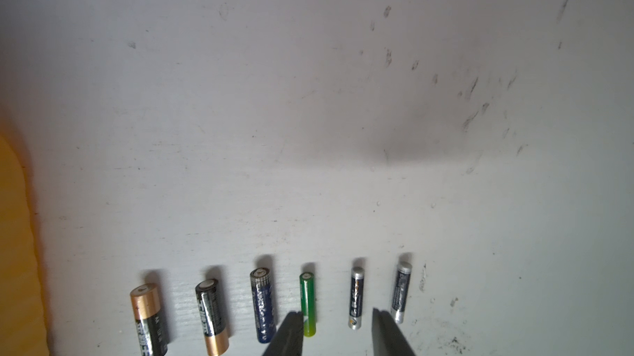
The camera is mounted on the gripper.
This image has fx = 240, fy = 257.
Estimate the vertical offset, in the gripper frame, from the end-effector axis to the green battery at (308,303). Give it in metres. down: 0.052 m
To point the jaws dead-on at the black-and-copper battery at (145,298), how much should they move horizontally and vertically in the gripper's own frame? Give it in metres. left: 0.122 m / down: 0.037 m
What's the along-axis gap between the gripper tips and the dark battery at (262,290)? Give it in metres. 0.048 m
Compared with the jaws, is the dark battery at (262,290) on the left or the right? left
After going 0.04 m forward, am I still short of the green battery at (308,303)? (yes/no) yes
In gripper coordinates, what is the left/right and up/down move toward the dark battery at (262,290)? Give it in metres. left: 0.049 m / down: 0.037 m
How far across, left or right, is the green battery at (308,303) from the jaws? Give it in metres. left: 0.019 m
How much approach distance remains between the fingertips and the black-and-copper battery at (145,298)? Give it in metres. 0.042 m
